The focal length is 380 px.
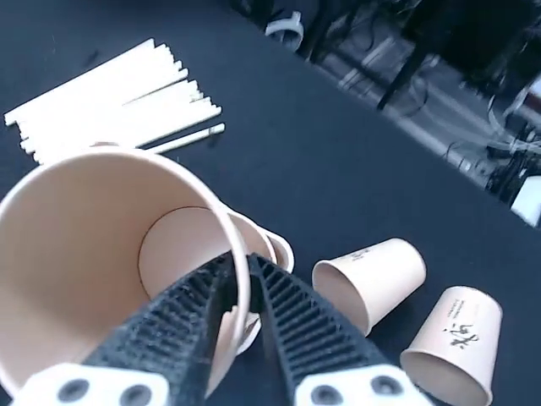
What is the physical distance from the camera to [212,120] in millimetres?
433

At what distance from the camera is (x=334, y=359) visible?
87mm

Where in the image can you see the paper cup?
[84, 253]

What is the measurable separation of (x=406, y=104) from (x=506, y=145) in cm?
34.6

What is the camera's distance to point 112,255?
171 mm

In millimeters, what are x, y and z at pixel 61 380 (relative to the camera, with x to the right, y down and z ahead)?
(-43, 34, 74)

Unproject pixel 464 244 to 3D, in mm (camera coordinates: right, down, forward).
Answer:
(203, 45, 423)

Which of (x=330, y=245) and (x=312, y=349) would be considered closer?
(x=312, y=349)

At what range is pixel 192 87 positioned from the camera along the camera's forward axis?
0.444 m

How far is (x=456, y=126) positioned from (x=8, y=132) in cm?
123.1

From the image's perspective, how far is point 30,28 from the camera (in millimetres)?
441

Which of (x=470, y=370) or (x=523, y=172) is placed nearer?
(x=470, y=370)

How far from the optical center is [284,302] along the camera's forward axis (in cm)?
10.6

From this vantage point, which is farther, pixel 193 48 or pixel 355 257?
pixel 193 48

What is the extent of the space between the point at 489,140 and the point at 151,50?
1150 mm

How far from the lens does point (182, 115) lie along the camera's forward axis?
0.429 meters

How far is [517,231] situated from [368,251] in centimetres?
21.6

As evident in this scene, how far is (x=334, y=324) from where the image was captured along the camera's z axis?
0.097 m
